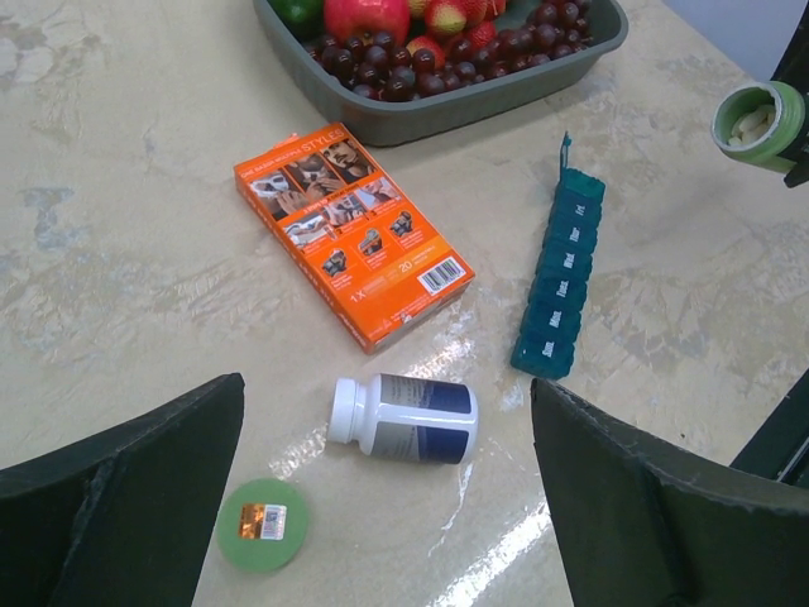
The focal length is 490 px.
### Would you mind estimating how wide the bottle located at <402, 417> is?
~4.8 centimetres

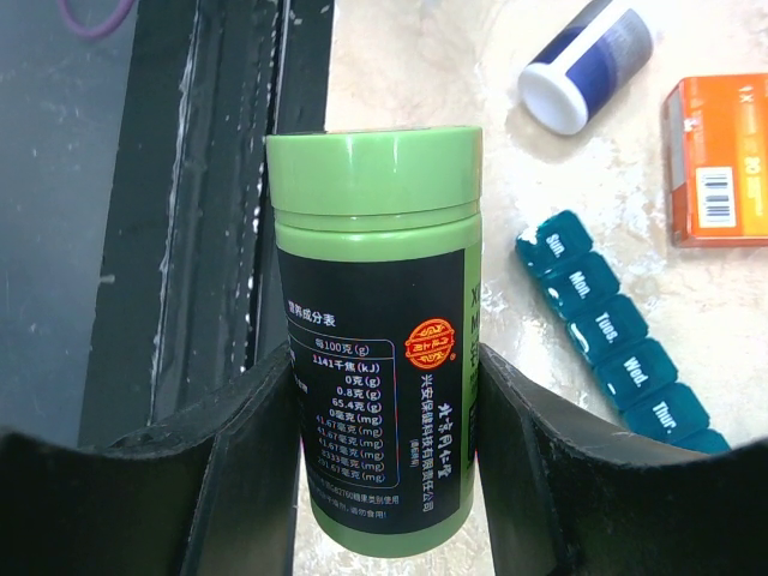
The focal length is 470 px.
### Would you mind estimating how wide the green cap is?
~1.5 centimetres

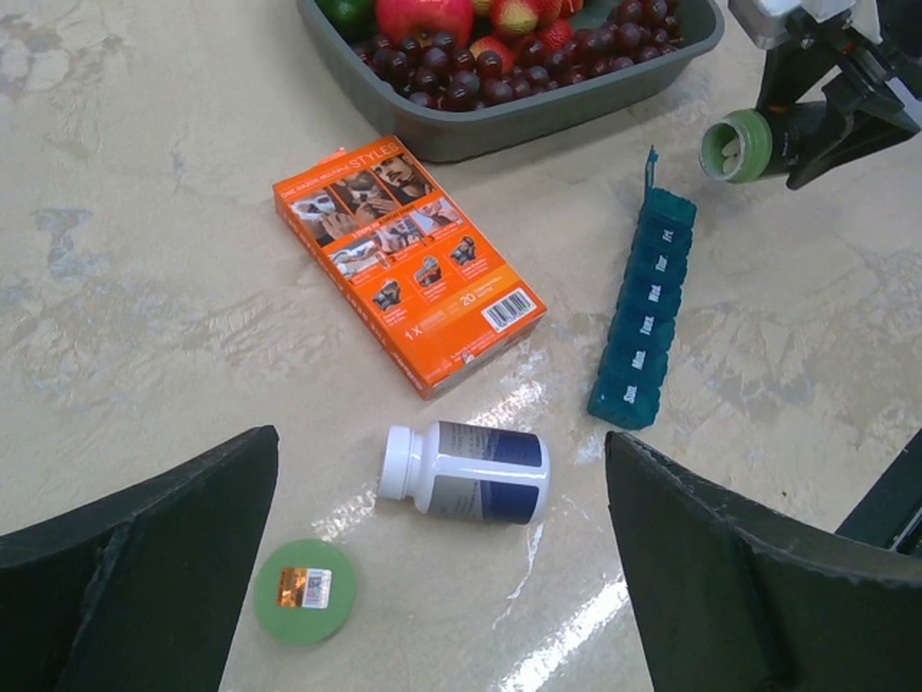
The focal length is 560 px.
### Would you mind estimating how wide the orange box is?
~10.1 centimetres

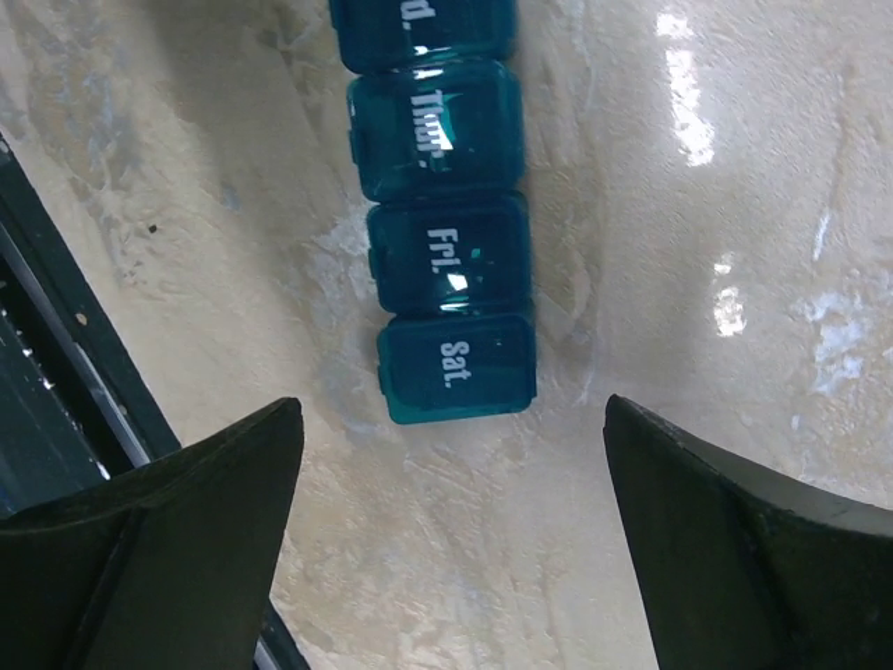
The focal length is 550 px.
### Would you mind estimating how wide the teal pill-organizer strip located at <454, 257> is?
~2.8 centimetres

